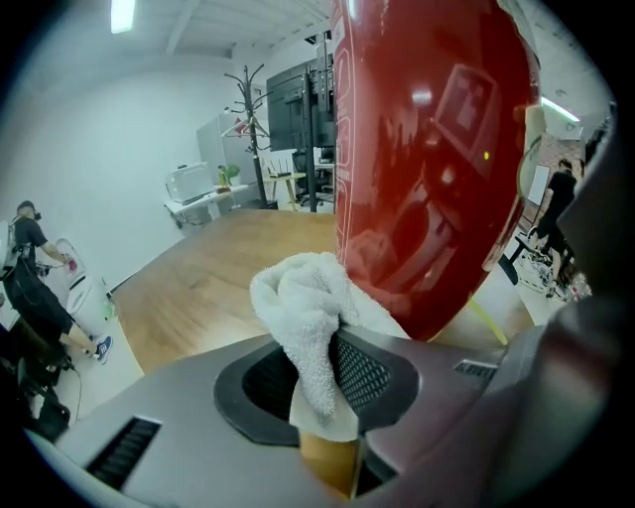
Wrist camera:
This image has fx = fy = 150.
What distance is the spot at pixel 266,293 from the camera at? Give it in cm. No need to be exact. Number only.
9
When you look at this picture and think about how far things are from the camera, which would you say is nearer, the spot at pixel 248,245 or the cloth at 303,309?
cloth at 303,309
Say how far the spot at pixel 232,161 is from the spot at pixel 267,287. Give it in cm. No need to be exact. Number only.
177
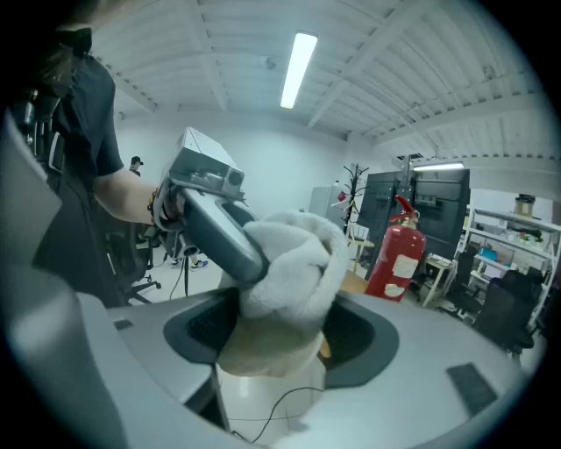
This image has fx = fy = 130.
What distance is the spot at pixel 351,232 from the camera at? Give it in cm. No need to be exact. Number only.
214
When you look at this picture and think about how far things are from the camera, which would you say is nearer, the spot at pixel 173,224 or the spot at pixel 249,136?
spot at pixel 173,224
Say how far the spot at pixel 249,136 is from the spot at pixel 300,179. Give it in cm. No need to be exact. Number only.
126
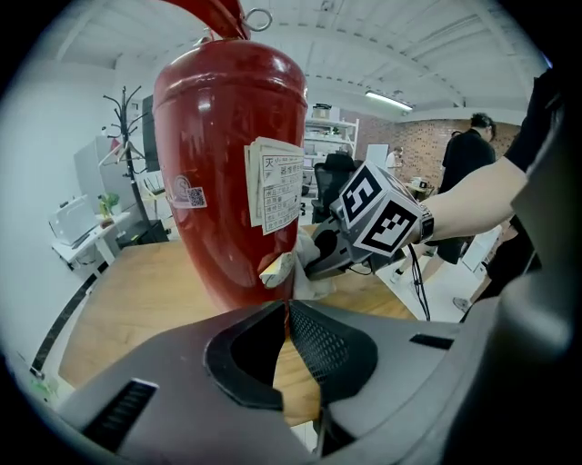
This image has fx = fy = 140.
What distance is the spot at pixel 358,173 from the camera at? Give it in cm. No need to be exact. Number only.
15
When you look at this picture and think about how far things are from the camera, which would you say is nearer, the spot at pixel 402,309 or the white paper label at 277,186?
white paper label at 277,186
Say how far the white paper label at 277,186 is from the spot at pixel 358,173. Give it in cm. No need to be exact. Number only.
11
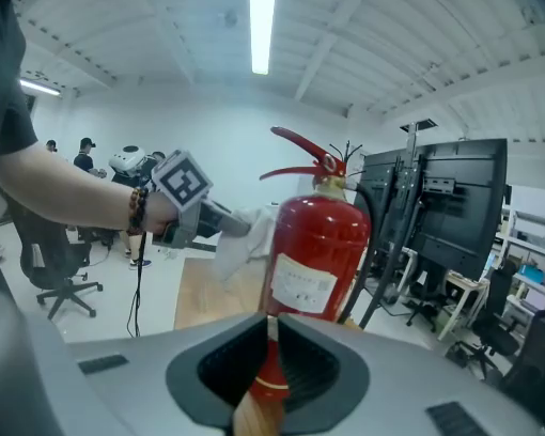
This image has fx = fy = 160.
What distance is the red cylinder at 316,255 from the camera at? Give it in cm. No need to be exact. Number only.
16
When you look at this picture and think about how far things are from the camera, which would you say is nearer, the spot at pixel 156,171 or the cloth at 247,237?
spot at pixel 156,171
Say how far the red cylinder at 316,255 is from the cloth at 247,237. Give it in cm. No need to be exact. Number only.
18
